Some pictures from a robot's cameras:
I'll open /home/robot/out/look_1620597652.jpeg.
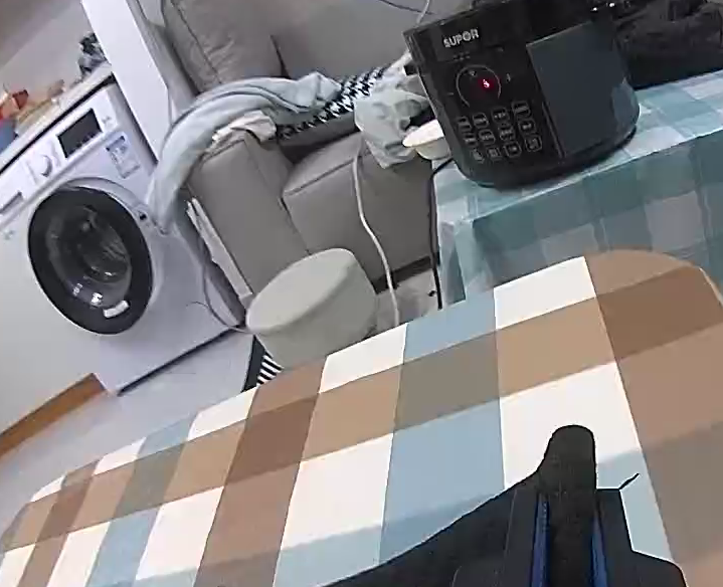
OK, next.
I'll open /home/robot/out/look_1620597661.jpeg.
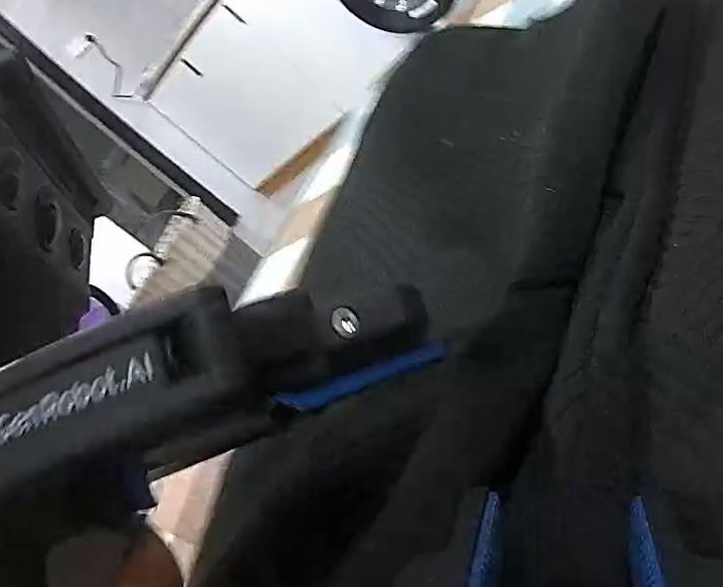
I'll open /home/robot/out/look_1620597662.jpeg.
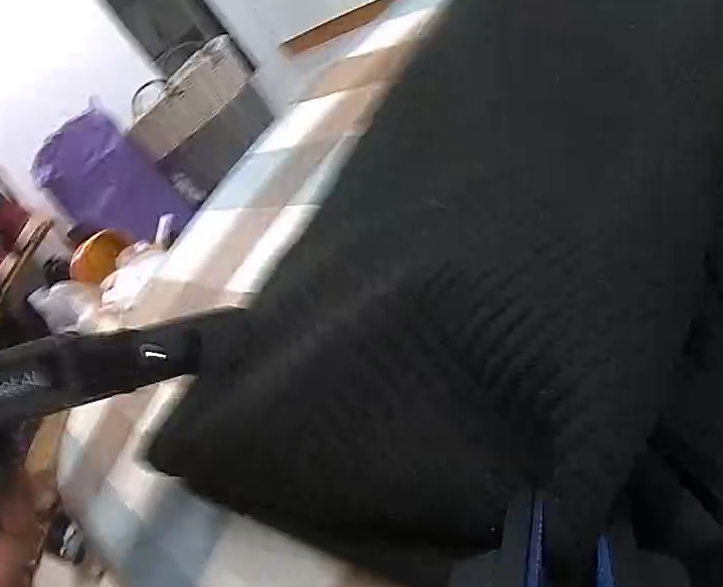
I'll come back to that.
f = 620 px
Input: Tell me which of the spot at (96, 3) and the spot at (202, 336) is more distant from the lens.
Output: The spot at (96, 3).
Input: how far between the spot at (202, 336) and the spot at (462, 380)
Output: 0.12m.
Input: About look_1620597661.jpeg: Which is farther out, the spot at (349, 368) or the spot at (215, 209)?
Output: The spot at (215, 209).
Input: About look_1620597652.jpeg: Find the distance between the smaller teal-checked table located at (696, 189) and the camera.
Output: 0.77m.
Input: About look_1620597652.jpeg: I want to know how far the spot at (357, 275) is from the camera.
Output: 1.47m.
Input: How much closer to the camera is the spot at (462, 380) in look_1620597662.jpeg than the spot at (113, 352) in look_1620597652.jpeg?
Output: 1.97m.
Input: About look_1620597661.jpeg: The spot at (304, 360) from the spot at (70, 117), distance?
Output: 3.57m.
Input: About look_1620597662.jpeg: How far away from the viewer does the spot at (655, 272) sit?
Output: 0.14m.
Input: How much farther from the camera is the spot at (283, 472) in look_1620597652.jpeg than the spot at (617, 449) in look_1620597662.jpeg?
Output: 0.28m.
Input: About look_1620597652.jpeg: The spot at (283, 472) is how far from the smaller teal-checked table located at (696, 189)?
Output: 0.70m.
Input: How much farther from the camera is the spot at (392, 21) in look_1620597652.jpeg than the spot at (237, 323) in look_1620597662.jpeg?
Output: 1.95m.
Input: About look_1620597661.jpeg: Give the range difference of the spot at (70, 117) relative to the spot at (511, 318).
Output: 2.94m.
